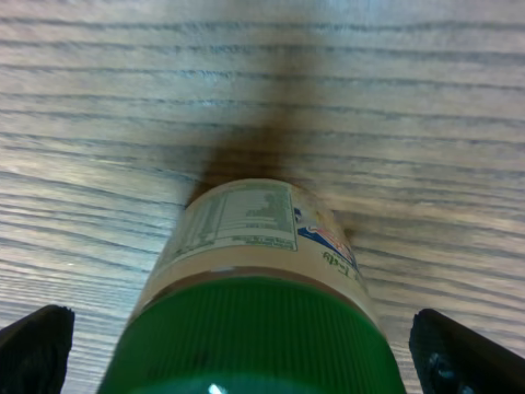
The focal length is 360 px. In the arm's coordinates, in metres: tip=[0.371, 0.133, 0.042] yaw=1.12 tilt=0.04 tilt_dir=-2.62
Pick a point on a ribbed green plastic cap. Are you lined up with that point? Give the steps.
Ribbed green plastic cap: at (261, 335)
Going straight down, the gripper lands at: (247, 238)
Error right in the picture ≈ 0.005 m
Error up in the picture ≈ 0.022 m, after correcting for the viewing angle (in raw pixels, the point is below the landing spot)
Picture right, in the arm's axes = (cos(yaw), sin(yaw)) = (cos(1.12), sin(1.12)) = (0.436, 0.900)
Picture up, in the arm's axes = (-sin(yaw), cos(yaw)) = (-0.900, 0.436)
Move = error right × picture right + error up × picture up = 0.005 × (0.436, 0.900) + 0.022 × (-0.900, 0.436) = (-0.018, 0.014) m
Goal = tip + move = (0.371, 0.133) + (-0.018, 0.014) = (0.353, 0.147) m
Length of the move = √((-0.018)² + 0.014²) = 0.023 m
Lined up (within 0.02 m)? 0.023 ≥ 0.02, so no
